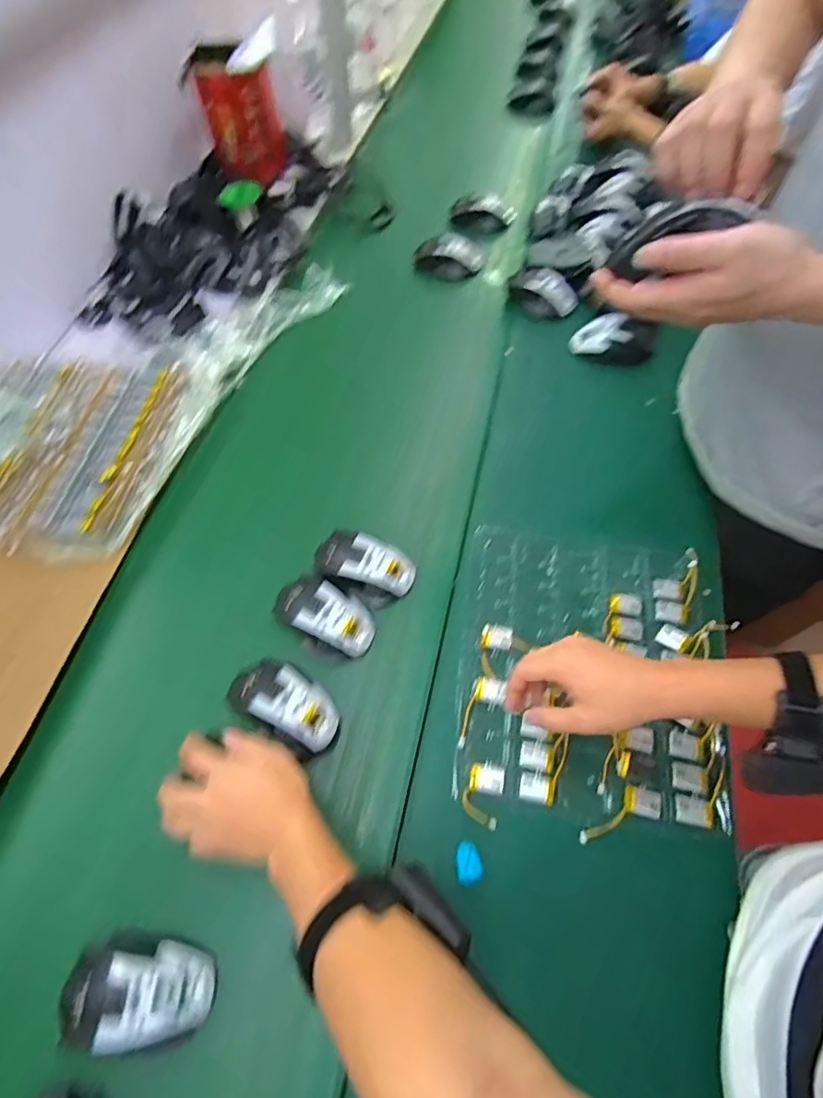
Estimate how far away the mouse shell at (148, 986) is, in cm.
44.6
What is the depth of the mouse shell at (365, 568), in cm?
63.1
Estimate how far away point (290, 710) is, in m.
0.520
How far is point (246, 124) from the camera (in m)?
0.989
